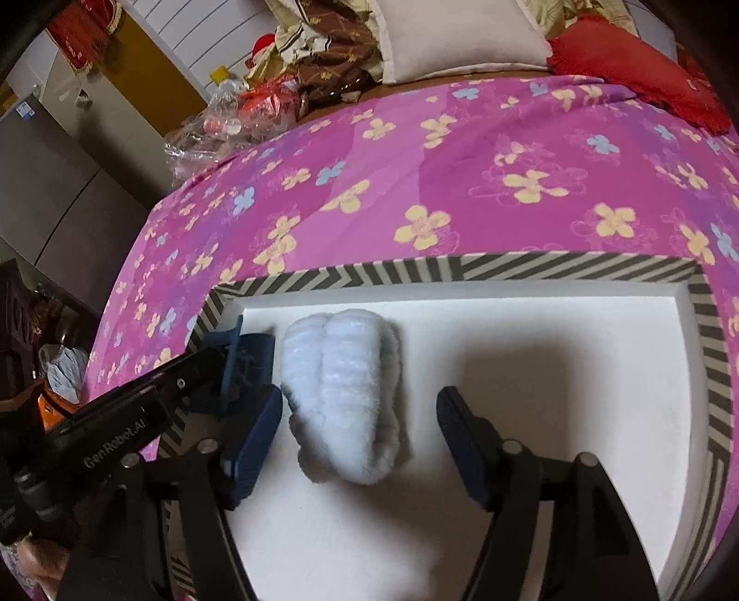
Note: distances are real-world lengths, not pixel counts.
Point (316, 152) is how far from point (528, 327)? Tell me briefly.
The straight-line distance between point (528, 327) and point (316, 152) is 33.8 cm.
Let me know the depth of point (344, 498). Tell me briefly.
Judging by eye, point (344, 498) is 12.6 cm from the camera.
I need to know which is nearer the camera, point (247, 347) or point (449, 523). Answer in a sentence.
Comparing point (247, 347) and point (449, 523), the smaller distance from the camera belongs to point (449, 523).
Could you estimate how far point (549, 112) is from the camera? Answer in a sentence.
From where the picture was taken, point (549, 112) is about 17.6 cm away.
Of point (481, 402) and point (316, 152), which has the smaller depth? Answer in a sentence.
Between point (481, 402) and point (316, 152), the lens is nearest to point (481, 402).
distance from camera to point (528, 327)? Tell me briefly.
Along the camera's viewing axis, point (528, 327) is 12.6 cm out.
Distance of point (549, 112) relative to point (344, 498)? Answer in a sentence.
The actual distance between point (344, 498) and point (549, 112) is close to 36.1 cm.
